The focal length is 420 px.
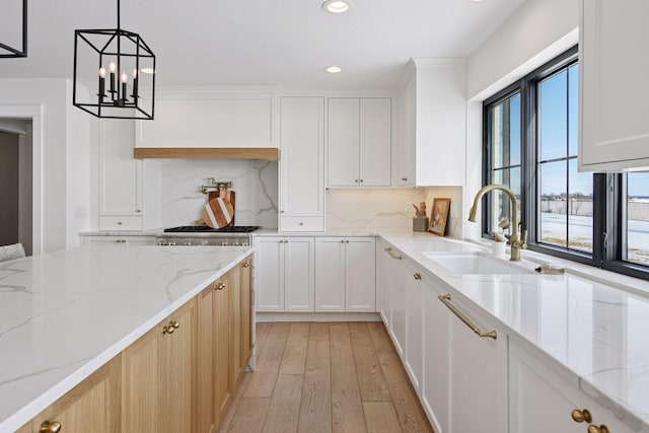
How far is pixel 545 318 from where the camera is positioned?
44.8 inches

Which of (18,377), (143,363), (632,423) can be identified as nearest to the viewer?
(632,423)

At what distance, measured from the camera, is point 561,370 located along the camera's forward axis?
85 centimetres

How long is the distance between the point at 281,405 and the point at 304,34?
239 cm

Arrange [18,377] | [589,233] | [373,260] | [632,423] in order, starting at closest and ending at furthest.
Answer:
1. [632,423]
2. [18,377]
3. [589,233]
4. [373,260]

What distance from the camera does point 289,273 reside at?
4008mm

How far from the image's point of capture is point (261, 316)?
410cm

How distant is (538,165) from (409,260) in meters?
1.01

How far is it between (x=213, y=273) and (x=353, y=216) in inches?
111

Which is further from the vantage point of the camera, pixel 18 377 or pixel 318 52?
pixel 318 52

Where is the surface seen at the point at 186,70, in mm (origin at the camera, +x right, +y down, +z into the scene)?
(-1206, -1272, 3631)

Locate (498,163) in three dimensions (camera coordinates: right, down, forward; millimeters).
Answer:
(1336, -405, 3201)

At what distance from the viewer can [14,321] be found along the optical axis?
1.11m

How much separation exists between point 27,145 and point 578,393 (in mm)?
6765

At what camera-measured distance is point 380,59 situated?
335 centimetres

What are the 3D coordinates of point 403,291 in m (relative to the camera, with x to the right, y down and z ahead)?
(0.52, 0.49, 2.75)

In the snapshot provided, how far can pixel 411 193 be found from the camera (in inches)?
179

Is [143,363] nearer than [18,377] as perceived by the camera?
No

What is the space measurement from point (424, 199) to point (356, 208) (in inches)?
29.1

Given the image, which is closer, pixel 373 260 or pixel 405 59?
pixel 405 59

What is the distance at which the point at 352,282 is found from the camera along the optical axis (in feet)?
13.2

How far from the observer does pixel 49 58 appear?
3377 millimetres

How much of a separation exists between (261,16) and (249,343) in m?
2.12
